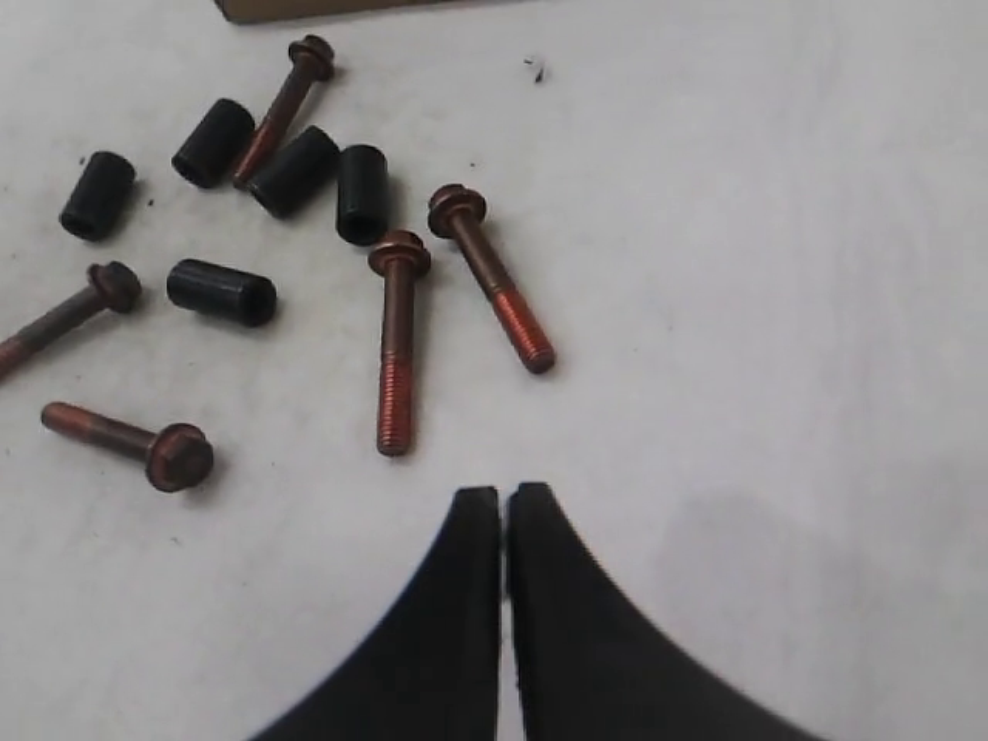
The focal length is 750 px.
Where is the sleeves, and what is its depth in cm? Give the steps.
Position in the image: (221, 290)
Edge pixels: (167, 277), (276, 306)
Size in pixels = sqrt((276 - 167)^2 + (306 - 277)^2) = 113 px
Physical size ≈ 3.8 cm
Distance from the camera = focal length * physical size / size in pixels = 750 * 3.8 / 113 = 25.2 cm
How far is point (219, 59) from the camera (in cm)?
35.0
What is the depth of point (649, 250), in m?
0.243
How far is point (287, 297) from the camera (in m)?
0.260
